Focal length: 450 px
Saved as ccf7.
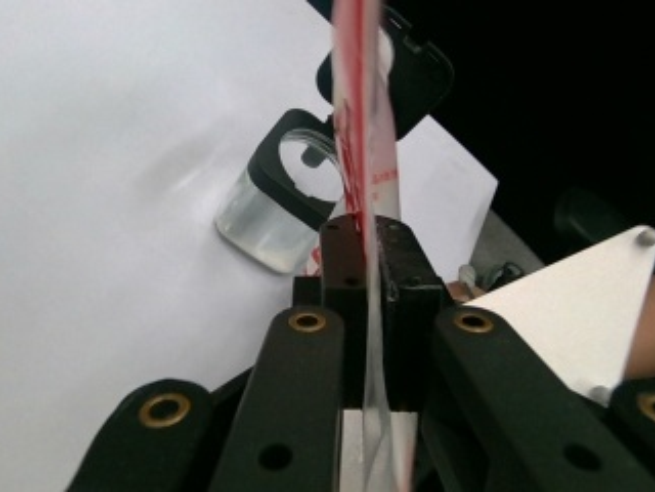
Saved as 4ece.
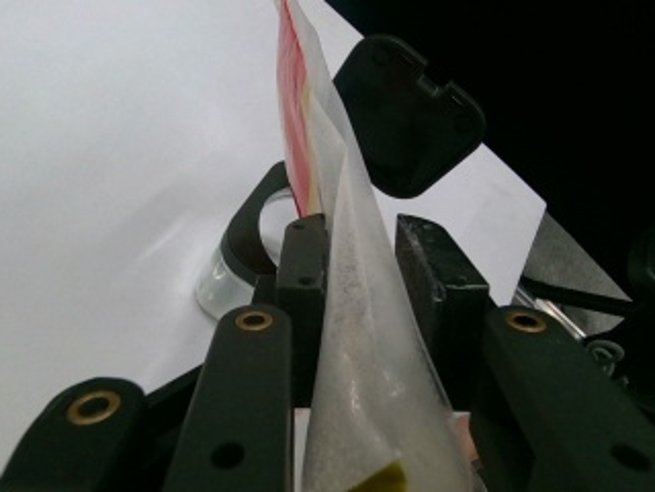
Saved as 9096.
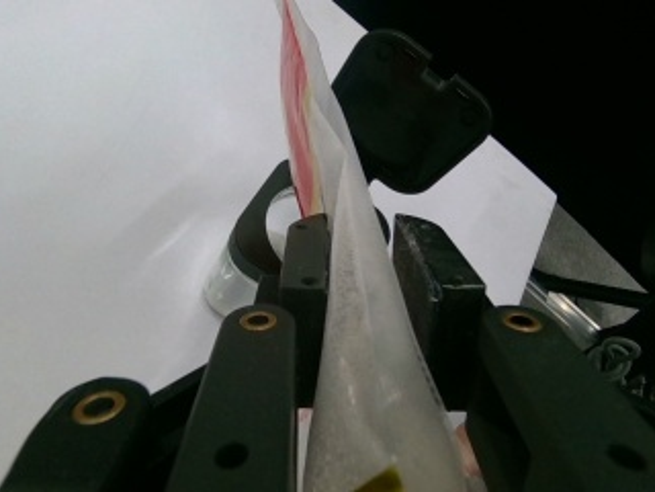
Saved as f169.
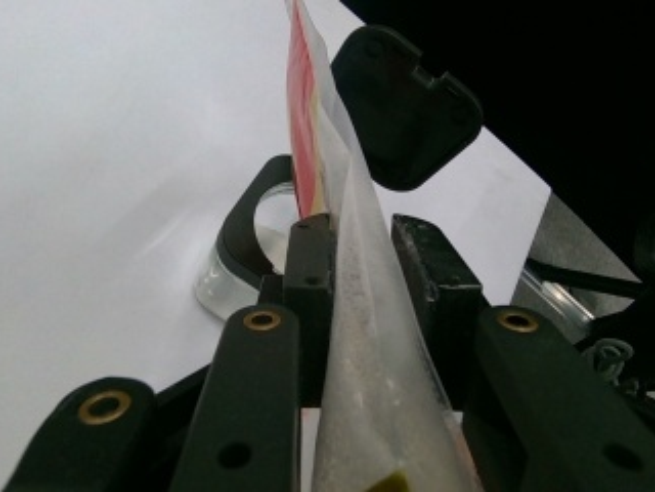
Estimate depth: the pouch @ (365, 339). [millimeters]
79 mm
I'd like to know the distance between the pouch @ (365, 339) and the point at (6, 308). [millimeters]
227 mm
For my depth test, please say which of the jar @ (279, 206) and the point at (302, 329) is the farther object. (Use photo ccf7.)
the jar @ (279, 206)
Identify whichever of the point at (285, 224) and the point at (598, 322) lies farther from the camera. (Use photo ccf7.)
the point at (285, 224)
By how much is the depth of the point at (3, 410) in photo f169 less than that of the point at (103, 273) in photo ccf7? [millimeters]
55 mm
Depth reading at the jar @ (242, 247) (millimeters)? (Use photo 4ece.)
207 mm
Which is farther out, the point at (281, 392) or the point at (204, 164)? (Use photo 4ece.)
the point at (204, 164)
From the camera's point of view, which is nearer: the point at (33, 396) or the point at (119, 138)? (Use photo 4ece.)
the point at (33, 396)
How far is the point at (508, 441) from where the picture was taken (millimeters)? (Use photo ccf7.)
51 mm
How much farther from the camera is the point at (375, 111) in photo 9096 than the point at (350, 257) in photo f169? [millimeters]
122 mm
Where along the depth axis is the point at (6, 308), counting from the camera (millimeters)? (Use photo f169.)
225 mm
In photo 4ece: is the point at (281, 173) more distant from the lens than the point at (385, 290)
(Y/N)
Y
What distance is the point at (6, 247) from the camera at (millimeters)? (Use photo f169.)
236 mm
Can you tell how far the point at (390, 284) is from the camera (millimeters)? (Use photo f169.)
87 mm
